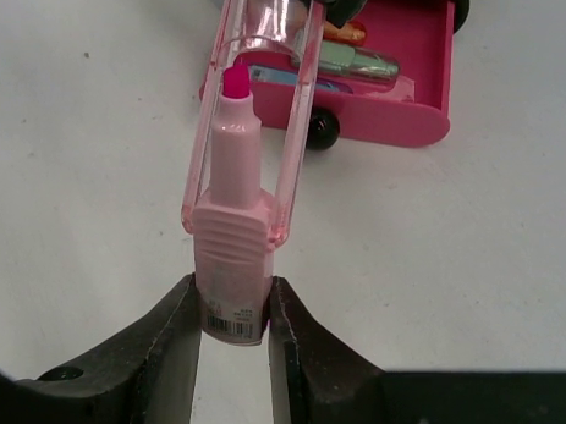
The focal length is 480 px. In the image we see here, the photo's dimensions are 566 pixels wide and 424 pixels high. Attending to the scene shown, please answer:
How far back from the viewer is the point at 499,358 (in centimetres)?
29.7

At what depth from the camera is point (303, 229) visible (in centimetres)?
33.5

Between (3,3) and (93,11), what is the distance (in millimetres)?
89

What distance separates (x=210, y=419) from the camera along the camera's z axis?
0.274 m

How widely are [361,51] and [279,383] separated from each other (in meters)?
0.338

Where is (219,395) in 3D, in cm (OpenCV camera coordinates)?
(-3.8, 11.0, 28.0)

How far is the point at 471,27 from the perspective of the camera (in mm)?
431

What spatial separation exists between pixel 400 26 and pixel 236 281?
354 mm

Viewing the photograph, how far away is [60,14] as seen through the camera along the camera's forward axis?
1.410ft

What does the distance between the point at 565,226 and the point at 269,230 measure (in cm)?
30.1

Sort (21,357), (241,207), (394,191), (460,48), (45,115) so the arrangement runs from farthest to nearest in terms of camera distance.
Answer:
(460,48), (45,115), (394,191), (21,357), (241,207)

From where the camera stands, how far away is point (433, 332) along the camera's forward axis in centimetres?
30.3

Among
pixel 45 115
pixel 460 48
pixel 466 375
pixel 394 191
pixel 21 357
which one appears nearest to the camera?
pixel 466 375

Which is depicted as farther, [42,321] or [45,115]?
[45,115]

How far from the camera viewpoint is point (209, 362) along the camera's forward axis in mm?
290

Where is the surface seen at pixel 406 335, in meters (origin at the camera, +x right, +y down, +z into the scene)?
(0.077, 0.078, 0.302)

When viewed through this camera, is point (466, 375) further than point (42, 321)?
No

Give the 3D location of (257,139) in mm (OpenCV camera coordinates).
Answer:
(-6, -17, 112)

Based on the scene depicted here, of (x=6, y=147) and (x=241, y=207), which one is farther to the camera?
(x=6, y=147)

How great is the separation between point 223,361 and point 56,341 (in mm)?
107

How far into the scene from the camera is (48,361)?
286 mm

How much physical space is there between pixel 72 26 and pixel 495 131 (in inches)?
14.51

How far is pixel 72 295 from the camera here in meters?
0.306
